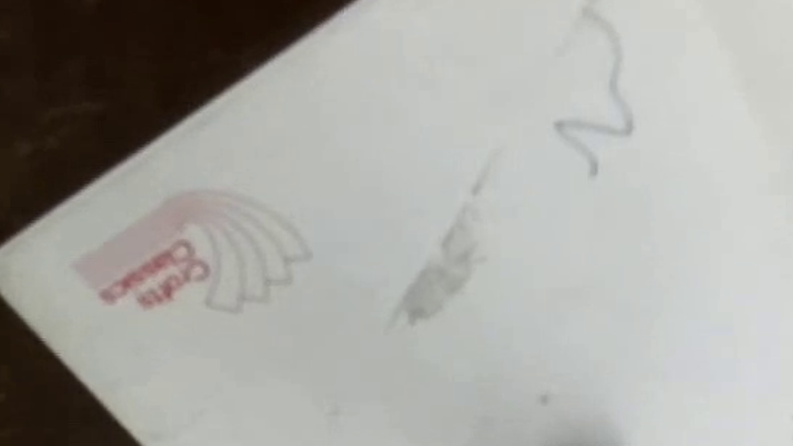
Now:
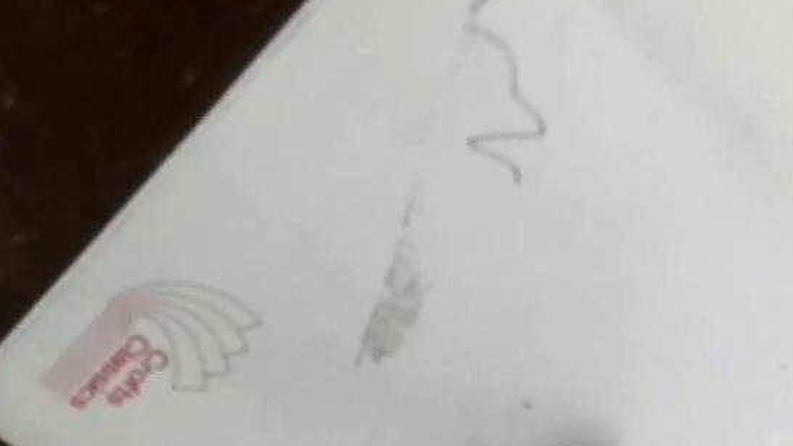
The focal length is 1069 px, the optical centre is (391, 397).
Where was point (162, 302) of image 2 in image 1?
[218, 213]
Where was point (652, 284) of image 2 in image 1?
[691, 306]
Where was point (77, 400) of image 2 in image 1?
[108, 293]
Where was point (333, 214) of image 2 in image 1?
[406, 161]
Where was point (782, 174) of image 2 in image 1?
out of view
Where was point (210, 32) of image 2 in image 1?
out of view
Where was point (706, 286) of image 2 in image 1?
[741, 320]
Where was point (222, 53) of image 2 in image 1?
out of view
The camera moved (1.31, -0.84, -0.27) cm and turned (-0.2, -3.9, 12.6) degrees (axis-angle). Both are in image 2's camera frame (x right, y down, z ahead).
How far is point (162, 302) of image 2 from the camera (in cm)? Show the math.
Match in image 1: (218, 213)
Lens distortion: small
Corrected for the turn = (218, 213) rotated by (0.2, 3.9, -12.6) degrees = (255, 245)
Disparity in x = 255 - 162 = 93 px
Pixels from centre = 255 - 391 = -136 px
Depth = (focal length · move right - pixels from centre · move ahead) / disparity = (1069 · 1.31 - (-136) · (-0.27)) / 93 = (1400.39 - 36.72) / 93 = 1363.67 / 93 = 14.7 cm
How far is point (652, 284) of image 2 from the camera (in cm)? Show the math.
Match in image 1: (691, 306)
Lens distortion: small
Corrected for the turn = (691, 306) rotated by (0.2, 3.9, -12.6) degrees = (742, 228)
Disparity in x = 742 - 652 = 90 px
Pixels from centre = 742 - 391 = 351 px
Depth = (focal length · move right - pixels from centre · move ahead) / disparity = (1069 · 1.31 - 351 · (-0.27)) / 90 = (1400.39 - (-94.77)) / 90 = 1495.16 / 90 = 16.6 cm
